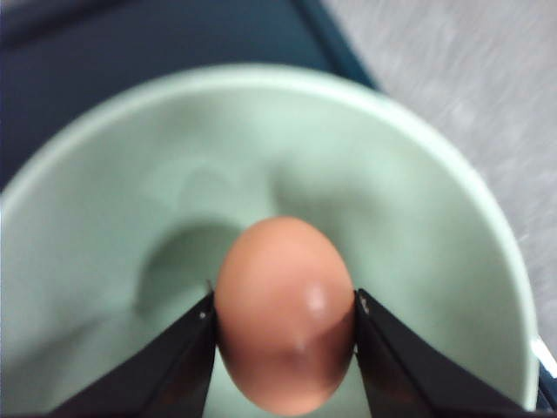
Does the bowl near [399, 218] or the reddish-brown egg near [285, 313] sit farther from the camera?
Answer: the bowl
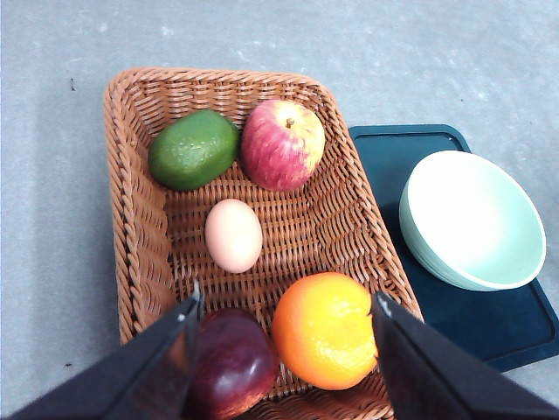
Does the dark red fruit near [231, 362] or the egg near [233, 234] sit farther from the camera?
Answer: the egg
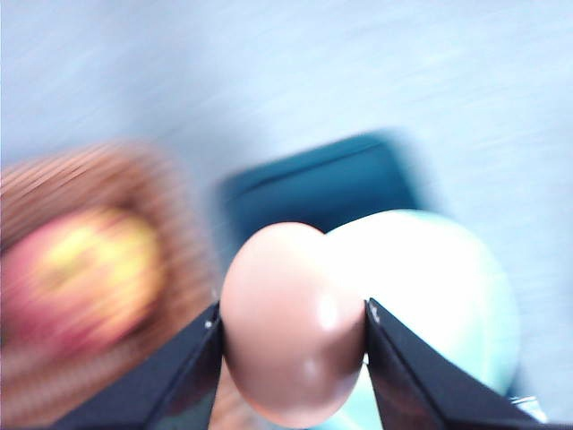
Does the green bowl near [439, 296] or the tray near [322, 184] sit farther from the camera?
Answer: the tray
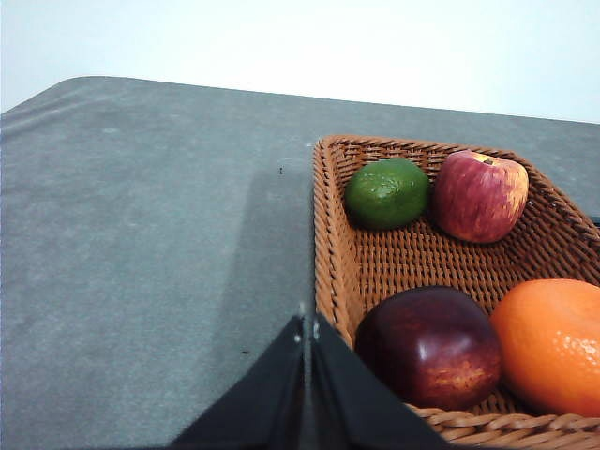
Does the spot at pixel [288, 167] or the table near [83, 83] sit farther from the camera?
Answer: the table near [83, 83]
